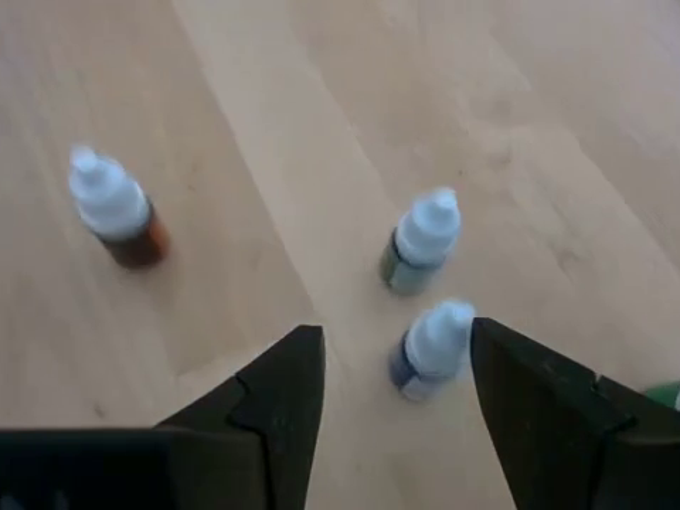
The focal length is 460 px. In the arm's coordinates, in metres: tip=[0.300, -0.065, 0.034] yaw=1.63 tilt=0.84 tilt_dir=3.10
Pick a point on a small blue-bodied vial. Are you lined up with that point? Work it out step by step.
Small blue-bodied vial: at (428, 349)
Spot straight below the gripper: (375, 375)
Offset right in the picture ≈ 0.009 m
Offset up in the picture ≈ -0.001 m
Picture right, in the arm's axes = (cos(yaw), sin(yaw)) = (cos(1.63), sin(1.63)) = (-0.059, 0.998)
Picture up, in the arm's axes = (-sin(yaw), cos(yaw)) = (-0.998, -0.059)
Move = offset right * picture right + offset up * picture up = 0.009 * (-0.059, 0.998) + (-0.001) * (-0.998, -0.059) = (0.000, 0.009) m
Target = tip + move = (0.300, -0.065) + (0.000, 0.009) = (0.300, -0.056) m
Length of the move = sqrt(0.000^2 + 0.009^2) = 0.009 m
Lined up (within 0.02 m)? 0.009 < 0.02, so yes
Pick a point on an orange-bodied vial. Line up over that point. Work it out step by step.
Orange-bodied vial: at (114, 208)
Spot straight below the gripper: (375, 375)
Offset right in the picture ≈ -0.075 m
Offset up in the picture ≈ 0.035 m
Picture right, in the arm's axes = (cos(yaw), sin(yaw)) = (cos(1.63), sin(1.63)) = (-0.059, 0.998)
Picture up, in the arm's axes = (-sin(yaw), cos(yaw)) = (-0.998, -0.059)
Move = offset right * picture right + offset up * picture up = -0.075 * (-0.059, 0.998) + 0.035 * (-0.998, -0.059) = (-0.031, -0.077) m
Target = tip + move = (0.300, -0.065) + (-0.031, -0.077) = (0.269, -0.142) m
Length of the move = sqrt((-0.031)^2 + (-0.077)^2) = 0.083 m
Lined up before moving (within 0.02 m)? 0.083 >= 0.02, so no
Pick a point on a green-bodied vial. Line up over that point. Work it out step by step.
Green-bodied vial: at (417, 242)
Spot straight below the gripper: (375, 375)
Offset right in the picture ≈ 0.008 m
Offset up in the picture ≈ 0.031 m
Picture right, in the arm's axes = (cos(yaw), sin(yaw)) = (cos(1.63), sin(1.63)) = (-0.059, 0.998)
Picture up, in the arm's axes = (-sin(yaw), cos(yaw)) = (-0.998, -0.059)
Move = offset right * picture right + offset up * picture up = 0.008 * (-0.059, 0.998) + 0.031 * (-0.998, -0.059) = (-0.031, 0.006) m
Target = tip + move = (0.300, -0.065) + (-0.031, 0.006) = (0.269, -0.059) m
Length of the move = sqrt((-0.031)^2 + 0.006^2) = 0.032 m
Lined up before moving (within 0.02 m)? 0.032 >= 0.02, so no
